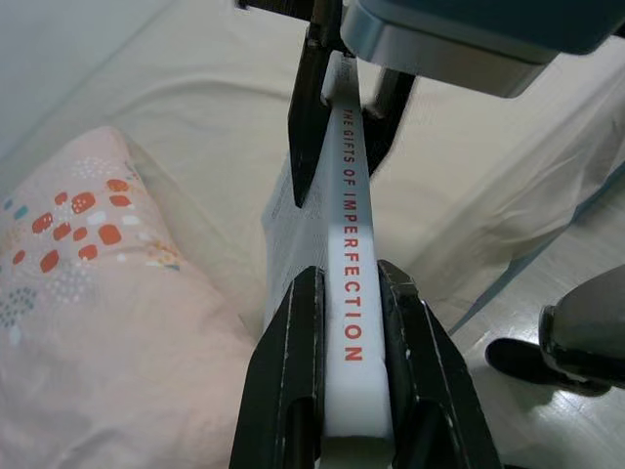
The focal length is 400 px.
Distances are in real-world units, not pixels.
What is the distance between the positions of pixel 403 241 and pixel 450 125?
0.470 feet

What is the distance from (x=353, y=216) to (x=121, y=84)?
862mm

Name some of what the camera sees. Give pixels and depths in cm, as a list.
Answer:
- book [349,283]: 8.7 cm

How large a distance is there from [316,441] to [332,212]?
56 mm

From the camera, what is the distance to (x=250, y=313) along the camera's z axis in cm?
46.4

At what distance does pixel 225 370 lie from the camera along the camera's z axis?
1.200 feet

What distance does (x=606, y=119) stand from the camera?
1.412 ft

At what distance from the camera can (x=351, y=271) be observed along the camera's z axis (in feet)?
0.29

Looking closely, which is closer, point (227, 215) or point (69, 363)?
point (69, 363)

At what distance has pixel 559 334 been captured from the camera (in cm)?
47.9

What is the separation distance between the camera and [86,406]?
35.1cm

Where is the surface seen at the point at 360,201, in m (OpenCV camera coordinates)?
(0.012, -0.009, 0.110)

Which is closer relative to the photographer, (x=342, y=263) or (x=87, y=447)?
(x=342, y=263)

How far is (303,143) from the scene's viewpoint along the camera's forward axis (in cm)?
16.1

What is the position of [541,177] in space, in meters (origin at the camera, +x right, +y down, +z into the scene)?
(0.243, -0.060, 0.430)

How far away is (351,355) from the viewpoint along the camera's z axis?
75 mm

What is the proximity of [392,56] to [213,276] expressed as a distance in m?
0.46
